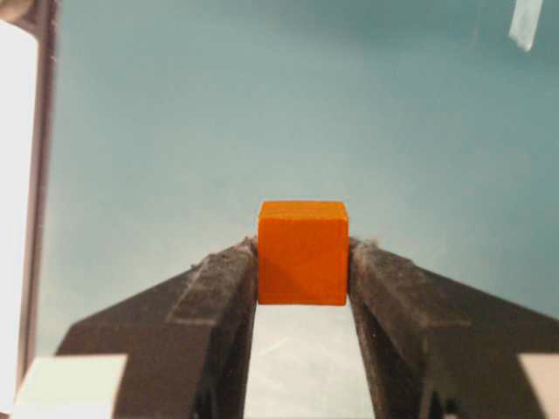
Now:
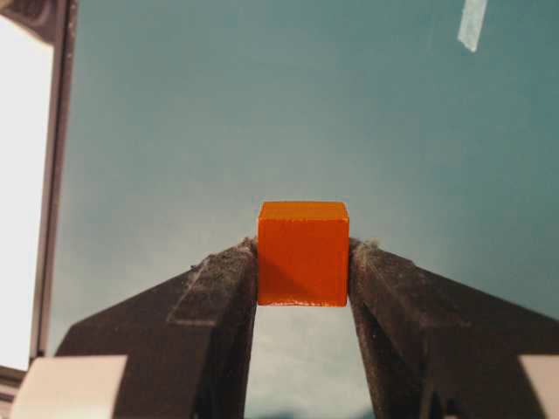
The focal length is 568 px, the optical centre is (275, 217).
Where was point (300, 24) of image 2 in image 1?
[319, 18]
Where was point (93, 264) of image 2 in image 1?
[81, 294]
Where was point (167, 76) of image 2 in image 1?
[165, 80]
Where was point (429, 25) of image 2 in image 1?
[474, 20]
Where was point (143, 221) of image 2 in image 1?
[138, 246]
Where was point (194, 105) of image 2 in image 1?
[196, 114]
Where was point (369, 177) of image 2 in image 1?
[399, 200]
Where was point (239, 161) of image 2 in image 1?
[248, 180]
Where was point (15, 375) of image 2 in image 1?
out of view
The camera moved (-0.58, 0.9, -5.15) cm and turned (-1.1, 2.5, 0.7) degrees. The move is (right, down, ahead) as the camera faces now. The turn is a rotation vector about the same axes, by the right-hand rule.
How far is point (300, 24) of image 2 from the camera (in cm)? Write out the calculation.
Same point in image 1: (319, 18)
Lens distortion: small
Corrected for the turn = (319, 18) rotated by (1.1, -2.5, -0.7) degrees = (292, 6)
Disparity in y = 6 - 24 = -18 px
Pixels from centre = 6 - 217 = -211 px
Depth = (focal length * move down - pixels from centre * move ahead) / disparity = (568 * 0.9 - (-211) * (-5.15)) / (-18) = (511.2 - 1086.65) / (-18) = -575.45 / (-18) = 32.0 cm
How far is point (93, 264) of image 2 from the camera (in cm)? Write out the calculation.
Same point in image 1: (81, 294)
Lens distortion: small
Corrected for the turn = (81, 294) rotated by (1.1, -2.5, -0.7) degrees = (54, 287)
Disparity in x = 54 - 93 = -39 px
Pixels from centre = 54 - 275 = -221 px
Depth = (focal length * move right - pixels from centre * move ahead) / disparity = (568 * (-0.58) - (-221) * (-5.15)) / (-39) = (-329.44 - 1138.15) / (-39) = -1467.59 / (-39) = 37.6 cm
